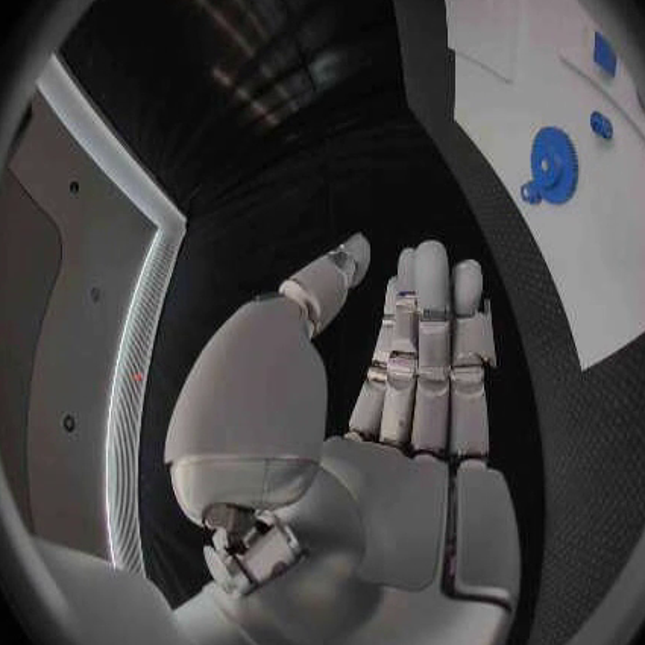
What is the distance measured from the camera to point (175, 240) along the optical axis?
123.8 cm

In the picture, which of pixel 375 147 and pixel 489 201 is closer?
pixel 489 201

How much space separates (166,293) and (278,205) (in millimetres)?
934

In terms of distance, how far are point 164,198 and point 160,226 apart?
187 millimetres

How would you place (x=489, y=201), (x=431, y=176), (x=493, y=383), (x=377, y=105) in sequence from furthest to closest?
(x=377, y=105)
(x=431, y=176)
(x=493, y=383)
(x=489, y=201)

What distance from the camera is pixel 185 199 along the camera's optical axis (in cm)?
129.2

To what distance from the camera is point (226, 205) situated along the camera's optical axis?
1.186 meters

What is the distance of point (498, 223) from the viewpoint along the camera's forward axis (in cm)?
22.6

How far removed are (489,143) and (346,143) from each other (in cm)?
94.8

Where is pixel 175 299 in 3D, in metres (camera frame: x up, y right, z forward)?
(0.114, -0.954, 1.137)

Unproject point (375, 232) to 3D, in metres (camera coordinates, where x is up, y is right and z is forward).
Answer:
(0.271, 0.197, 0.727)

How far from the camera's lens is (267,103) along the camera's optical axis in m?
0.906

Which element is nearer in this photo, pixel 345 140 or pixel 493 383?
pixel 493 383

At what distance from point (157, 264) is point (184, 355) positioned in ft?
2.046

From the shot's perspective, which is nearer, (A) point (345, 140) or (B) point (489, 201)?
(B) point (489, 201)

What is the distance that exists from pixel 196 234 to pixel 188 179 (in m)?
0.341

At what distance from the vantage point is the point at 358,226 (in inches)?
29.82

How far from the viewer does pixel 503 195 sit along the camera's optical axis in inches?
7.61

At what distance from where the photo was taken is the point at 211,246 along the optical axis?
111.6 centimetres

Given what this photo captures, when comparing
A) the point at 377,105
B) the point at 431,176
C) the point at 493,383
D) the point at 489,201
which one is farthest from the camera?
the point at 377,105

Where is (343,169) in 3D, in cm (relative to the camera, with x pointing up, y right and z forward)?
(59.8, 9.5, 88.9)

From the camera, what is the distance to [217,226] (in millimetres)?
1152

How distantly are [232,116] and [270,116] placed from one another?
22.8cm
